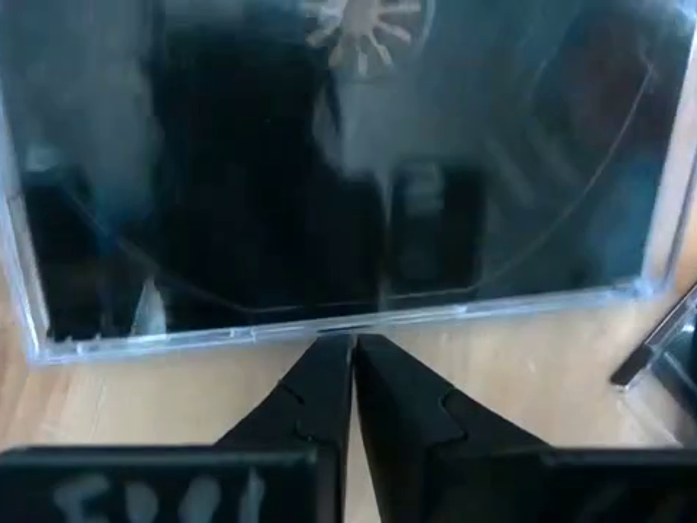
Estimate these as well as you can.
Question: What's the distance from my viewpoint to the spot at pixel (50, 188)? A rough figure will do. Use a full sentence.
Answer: Seen from the camera, the spot at pixel (50, 188) lies at a depth of 107 mm.

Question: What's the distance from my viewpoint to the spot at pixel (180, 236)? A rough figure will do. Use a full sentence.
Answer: Seen from the camera, the spot at pixel (180, 236) lies at a depth of 113 mm.

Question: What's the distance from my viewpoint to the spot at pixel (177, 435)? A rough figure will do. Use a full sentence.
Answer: Seen from the camera, the spot at pixel (177, 435) lies at a depth of 116 mm.

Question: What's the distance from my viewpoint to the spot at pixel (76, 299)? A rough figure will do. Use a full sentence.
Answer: Seen from the camera, the spot at pixel (76, 299) lies at a depth of 111 mm.

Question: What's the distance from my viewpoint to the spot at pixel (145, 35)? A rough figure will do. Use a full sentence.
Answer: Seen from the camera, the spot at pixel (145, 35) lies at a depth of 109 mm.

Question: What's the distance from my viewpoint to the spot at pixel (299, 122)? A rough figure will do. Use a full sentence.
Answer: Seen from the camera, the spot at pixel (299, 122) lies at a depth of 120 mm.

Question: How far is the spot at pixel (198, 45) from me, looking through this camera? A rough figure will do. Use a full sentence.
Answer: In camera coordinates, the spot at pixel (198, 45) has a depth of 112 mm.

